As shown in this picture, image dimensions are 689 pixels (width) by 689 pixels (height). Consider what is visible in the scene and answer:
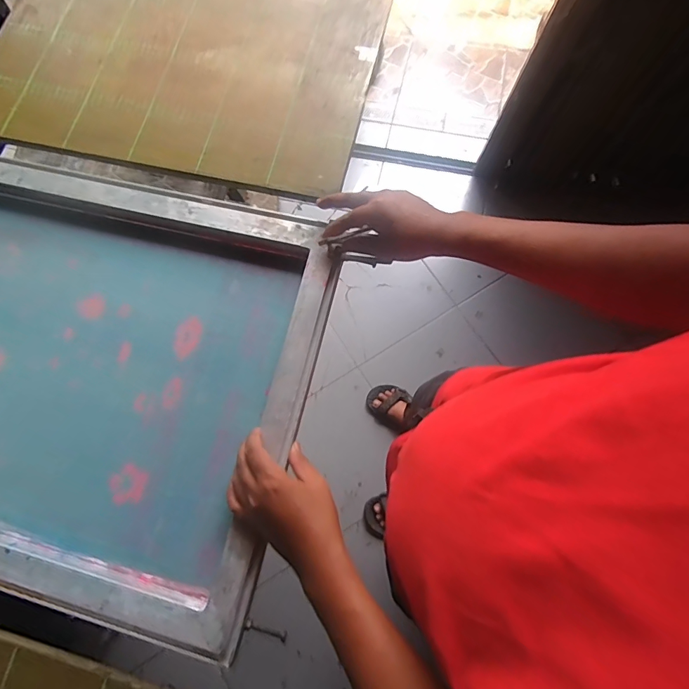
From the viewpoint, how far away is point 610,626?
20.2 centimetres

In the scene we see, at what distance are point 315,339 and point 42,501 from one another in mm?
350

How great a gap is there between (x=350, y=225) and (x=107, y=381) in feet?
1.123

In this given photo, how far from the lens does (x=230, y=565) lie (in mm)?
435

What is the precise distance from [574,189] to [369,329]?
38.93 inches

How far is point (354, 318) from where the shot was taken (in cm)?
147.3

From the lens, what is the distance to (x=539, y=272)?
0.425m

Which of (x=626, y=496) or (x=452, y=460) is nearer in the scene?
(x=626, y=496)

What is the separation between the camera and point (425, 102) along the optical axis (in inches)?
66.93

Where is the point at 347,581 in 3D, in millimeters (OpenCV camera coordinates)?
(2, 204, 380)

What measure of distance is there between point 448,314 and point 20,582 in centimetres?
132.5

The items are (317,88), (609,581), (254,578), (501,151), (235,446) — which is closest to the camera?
(609,581)

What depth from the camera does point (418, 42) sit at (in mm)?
1833

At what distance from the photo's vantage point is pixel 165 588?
45.0cm

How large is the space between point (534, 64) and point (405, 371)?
38.75 inches

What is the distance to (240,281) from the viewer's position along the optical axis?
0.527 meters

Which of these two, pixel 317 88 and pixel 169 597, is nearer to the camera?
pixel 169 597

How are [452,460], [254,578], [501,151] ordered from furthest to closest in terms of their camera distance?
[501,151] → [254,578] → [452,460]

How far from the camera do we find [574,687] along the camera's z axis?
0.204 m

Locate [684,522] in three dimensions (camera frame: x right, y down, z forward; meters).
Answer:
(0.144, 0.075, 0.192)

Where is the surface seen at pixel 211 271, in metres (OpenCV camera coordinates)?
(-0.169, -0.093, 0.533)

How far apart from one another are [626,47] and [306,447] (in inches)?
58.09

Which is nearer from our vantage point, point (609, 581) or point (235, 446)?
point (609, 581)
